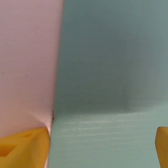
how far do I still have to push forward to be even with the teal card seen at (145, 57)
[millimeters] Leave out the unit.
30
up or down in the picture so the gripper points at the teal card seen at (145, 57)
up
Give me the side offset to the teal card seen at (145, 57), measured from the fingertips. [millimeters]
right: 25
